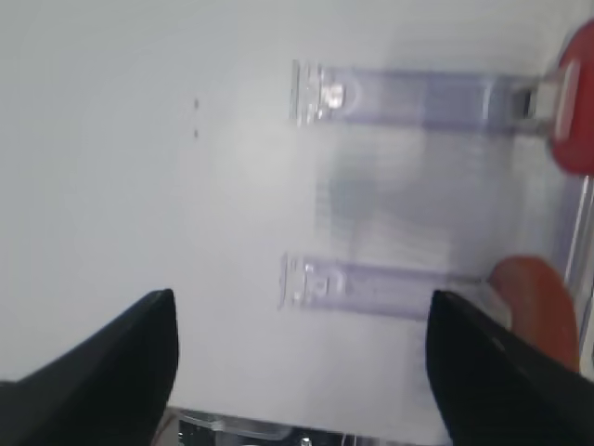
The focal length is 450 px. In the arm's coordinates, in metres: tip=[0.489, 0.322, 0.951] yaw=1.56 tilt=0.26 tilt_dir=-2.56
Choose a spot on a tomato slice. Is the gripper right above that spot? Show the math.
Tomato slice: at (577, 111)
Going straight down, the gripper lands at: (337, 203)
Error right in the picture ≈ 0.114 m
Error up in the picture ≈ 0.054 m
Picture right, in the arm's axes = (cos(yaw), sin(yaw)) = (cos(1.56), sin(1.56)) = (0.011, 1.000)
Picture up, in the arm's axes = (-sin(yaw), cos(yaw)) = (-1.000, 0.011)
Move = error right × picture right + error up × picture up = 0.114 × (0.011, 1.000) + 0.054 × (-1.000, 0.011) = (-0.053, 0.115) m
Goal = tip + move = (0.489, 0.322) + (-0.053, 0.115) = (0.436, 0.437) m
Length of the move = √((-0.053)² + 0.115²) = 0.127 m
Lined up (within 0.02 m)? 0.127 ≥ 0.02, so no
